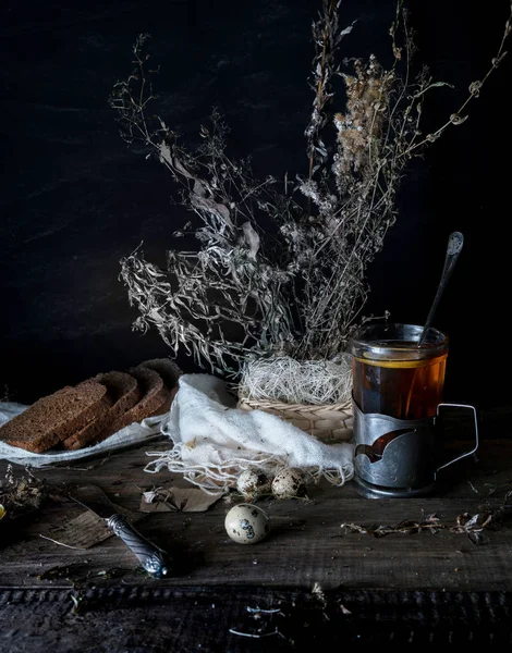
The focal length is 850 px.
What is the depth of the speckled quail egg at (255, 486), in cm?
67.9
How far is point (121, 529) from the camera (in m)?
0.60
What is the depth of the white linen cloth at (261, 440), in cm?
72.5
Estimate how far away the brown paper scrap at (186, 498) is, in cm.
68.1
